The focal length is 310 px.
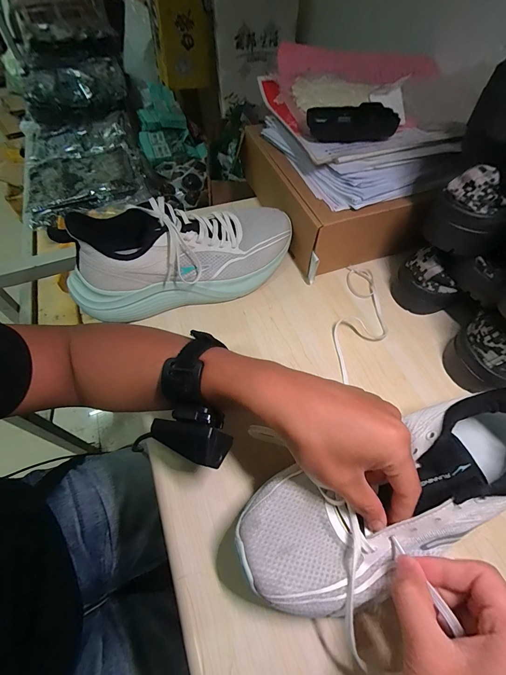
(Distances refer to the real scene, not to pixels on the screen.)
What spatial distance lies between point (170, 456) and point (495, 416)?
303mm

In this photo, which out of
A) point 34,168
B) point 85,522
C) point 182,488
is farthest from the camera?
point 34,168

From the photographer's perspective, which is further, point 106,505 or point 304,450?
point 106,505

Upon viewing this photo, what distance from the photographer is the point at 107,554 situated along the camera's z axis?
43.9 cm

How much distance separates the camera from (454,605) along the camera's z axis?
0.196 meters

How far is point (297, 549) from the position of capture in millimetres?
218

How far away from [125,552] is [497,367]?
0.536 meters

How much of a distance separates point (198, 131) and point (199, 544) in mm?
1417

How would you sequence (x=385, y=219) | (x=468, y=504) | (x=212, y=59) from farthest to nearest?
1. (x=212, y=59)
2. (x=385, y=219)
3. (x=468, y=504)

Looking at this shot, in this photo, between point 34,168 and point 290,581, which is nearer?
point 290,581

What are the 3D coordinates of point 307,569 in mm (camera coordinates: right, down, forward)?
(38, 159, 212)

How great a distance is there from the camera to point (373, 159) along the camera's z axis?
1.284 feet

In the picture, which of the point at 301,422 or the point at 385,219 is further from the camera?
the point at 385,219

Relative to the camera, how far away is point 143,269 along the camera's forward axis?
1.109 ft

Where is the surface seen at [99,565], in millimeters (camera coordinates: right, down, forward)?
(-214, 317, 429)

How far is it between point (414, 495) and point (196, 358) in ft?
0.601

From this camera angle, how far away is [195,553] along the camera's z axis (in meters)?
0.260

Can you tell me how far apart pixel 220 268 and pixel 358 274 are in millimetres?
196

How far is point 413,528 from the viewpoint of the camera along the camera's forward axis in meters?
0.216

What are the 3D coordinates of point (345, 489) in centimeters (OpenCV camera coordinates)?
(6.2, 10.3, 20.8)

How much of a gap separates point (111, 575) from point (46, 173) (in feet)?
3.808

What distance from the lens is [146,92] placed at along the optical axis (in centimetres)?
136.0

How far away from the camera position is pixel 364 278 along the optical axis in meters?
0.428
